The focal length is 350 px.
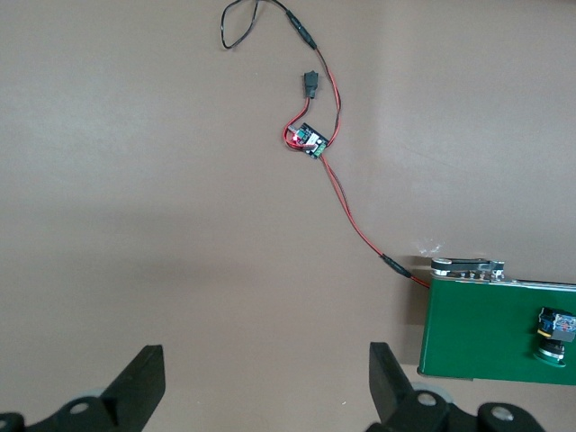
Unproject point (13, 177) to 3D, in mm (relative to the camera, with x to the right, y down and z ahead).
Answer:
(-439, -67, 548)

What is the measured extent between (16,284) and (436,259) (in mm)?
672

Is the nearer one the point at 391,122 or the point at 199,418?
the point at 391,122

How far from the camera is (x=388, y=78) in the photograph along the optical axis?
1.752ft

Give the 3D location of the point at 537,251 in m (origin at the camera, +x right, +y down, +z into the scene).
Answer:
(0.408, 0.052, 0.571)

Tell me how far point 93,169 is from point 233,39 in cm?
29.9

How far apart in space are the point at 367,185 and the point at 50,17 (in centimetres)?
54.3

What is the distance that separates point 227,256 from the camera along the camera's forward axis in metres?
0.568

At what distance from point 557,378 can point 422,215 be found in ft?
1.029

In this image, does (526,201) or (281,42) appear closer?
(281,42)

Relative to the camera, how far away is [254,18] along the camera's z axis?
0.521m

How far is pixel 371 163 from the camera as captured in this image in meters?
0.551

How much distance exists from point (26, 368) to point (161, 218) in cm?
35.3

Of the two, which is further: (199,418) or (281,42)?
(199,418)

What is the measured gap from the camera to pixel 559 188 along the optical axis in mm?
557

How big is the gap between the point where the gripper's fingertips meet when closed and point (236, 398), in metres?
0.507

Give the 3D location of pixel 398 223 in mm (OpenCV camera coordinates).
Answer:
(174, 6, 563)

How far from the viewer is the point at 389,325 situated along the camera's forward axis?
585 mm

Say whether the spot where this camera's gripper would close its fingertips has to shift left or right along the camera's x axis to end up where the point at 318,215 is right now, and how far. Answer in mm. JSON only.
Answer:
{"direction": "right", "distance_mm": 54}

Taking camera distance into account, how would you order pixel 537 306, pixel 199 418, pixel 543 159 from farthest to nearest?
pixel 199 418 → pixel 543 159 → pixel 537 306

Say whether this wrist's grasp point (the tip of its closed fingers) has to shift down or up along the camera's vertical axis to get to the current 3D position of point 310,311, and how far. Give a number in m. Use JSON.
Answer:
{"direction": "down", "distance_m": 0.091}

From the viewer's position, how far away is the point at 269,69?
1.742 ft

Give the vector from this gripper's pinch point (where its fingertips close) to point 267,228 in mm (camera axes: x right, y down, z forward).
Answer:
(-27, -49, 399)

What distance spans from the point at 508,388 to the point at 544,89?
1.645 feet

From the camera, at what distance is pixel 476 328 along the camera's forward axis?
51.6cm

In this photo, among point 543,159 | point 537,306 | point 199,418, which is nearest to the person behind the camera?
point 537,306

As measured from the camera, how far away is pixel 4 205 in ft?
1.816
